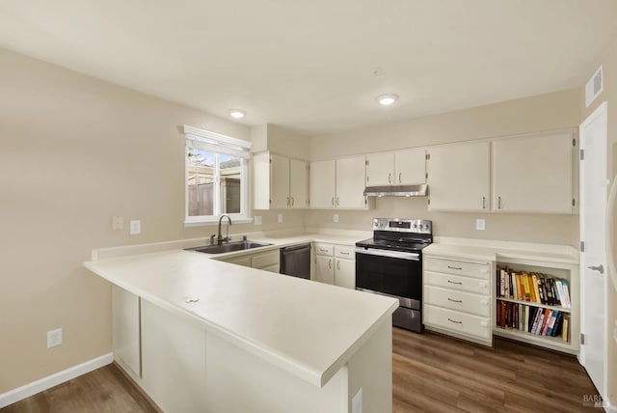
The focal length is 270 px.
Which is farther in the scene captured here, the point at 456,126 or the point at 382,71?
the point at 456,126

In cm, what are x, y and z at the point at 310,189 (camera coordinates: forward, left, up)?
(420, -4, 27)

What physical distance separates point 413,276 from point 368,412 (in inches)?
76.8

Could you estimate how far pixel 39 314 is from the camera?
196 cm

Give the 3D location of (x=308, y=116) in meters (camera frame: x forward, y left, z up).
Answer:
(3.24, 0.01, 1.09)

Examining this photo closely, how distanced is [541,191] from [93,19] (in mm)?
3715

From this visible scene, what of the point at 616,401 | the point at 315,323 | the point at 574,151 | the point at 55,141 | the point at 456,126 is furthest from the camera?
the point at 456,126

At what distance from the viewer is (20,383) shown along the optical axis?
74.0 inches

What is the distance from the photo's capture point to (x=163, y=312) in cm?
165

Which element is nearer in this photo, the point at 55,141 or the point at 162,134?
the point at 55,141

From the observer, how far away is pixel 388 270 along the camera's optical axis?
118 inches

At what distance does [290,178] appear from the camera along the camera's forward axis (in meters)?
3.86

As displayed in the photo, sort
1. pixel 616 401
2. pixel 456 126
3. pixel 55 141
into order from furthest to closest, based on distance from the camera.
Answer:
pixel 456 126
pixel 55 141
pixel 616 401

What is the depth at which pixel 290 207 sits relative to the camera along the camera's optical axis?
384 centimetres

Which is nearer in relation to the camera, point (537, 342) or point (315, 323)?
point (315, 323)

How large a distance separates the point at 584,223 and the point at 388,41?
85.1 inches

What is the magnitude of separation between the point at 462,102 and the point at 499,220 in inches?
52.6

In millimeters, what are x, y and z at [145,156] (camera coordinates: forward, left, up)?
(2521, 1544, 469)

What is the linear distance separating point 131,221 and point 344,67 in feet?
7.46

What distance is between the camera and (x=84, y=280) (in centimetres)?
217

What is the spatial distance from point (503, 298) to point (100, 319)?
3.67 metres

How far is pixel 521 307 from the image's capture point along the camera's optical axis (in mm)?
2553

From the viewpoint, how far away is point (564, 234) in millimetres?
2625
